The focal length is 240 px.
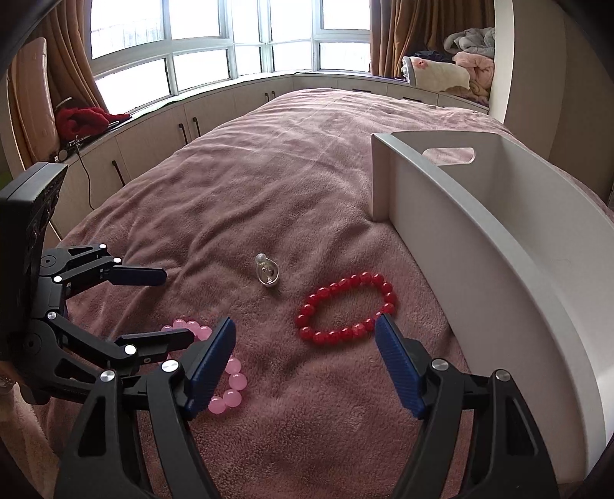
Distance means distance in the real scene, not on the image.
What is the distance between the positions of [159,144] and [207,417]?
99.9 centimetres

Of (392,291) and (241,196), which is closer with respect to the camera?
(392,291)

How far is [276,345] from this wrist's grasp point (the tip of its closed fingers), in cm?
4.0

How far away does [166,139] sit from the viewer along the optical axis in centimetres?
77.3

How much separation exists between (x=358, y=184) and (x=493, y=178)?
0.588 ft

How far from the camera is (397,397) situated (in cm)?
11.9

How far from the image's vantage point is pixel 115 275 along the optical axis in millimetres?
150

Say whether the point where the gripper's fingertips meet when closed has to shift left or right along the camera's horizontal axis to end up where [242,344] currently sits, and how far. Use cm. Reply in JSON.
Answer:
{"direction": "left", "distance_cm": 4.6}

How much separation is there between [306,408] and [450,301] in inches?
4.83

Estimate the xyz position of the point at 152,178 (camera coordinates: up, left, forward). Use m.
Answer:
(0.131, 0.264, 0.325)

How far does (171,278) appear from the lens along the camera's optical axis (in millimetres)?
195

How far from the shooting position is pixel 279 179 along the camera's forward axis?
291 mm

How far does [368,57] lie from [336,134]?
2.038 metres

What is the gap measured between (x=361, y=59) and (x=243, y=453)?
2.514 m

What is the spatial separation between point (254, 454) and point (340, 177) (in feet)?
0.972

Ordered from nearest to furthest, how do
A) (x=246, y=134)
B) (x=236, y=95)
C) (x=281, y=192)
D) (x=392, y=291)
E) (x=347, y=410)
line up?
(x=347, y=410) < (x=392, y=291) < (x=281, y=192) < (x=246, y=134) < (x=236, y=95)

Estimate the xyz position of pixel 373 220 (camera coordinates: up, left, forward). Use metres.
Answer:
(0.037, -0.071, 0.242)

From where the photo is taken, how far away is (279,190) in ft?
0.888

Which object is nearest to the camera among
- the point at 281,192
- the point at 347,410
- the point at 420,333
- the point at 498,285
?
the point at 498,285

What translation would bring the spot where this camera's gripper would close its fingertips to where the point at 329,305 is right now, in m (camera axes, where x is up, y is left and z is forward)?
(-0.001, -0.016, 0.047)

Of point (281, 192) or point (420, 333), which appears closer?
point (420, 333)

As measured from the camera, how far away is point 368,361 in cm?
14.1

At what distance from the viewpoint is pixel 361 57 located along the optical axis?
1.573m

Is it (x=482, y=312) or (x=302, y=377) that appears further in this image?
(x=302, y=377)

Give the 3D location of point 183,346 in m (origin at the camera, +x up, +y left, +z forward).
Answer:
(-0.062, 0.084, 0.137)

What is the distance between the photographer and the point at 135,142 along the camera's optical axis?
642 millimetres

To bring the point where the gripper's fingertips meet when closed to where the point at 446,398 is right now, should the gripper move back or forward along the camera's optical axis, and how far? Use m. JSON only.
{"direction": "back", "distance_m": 0.075}
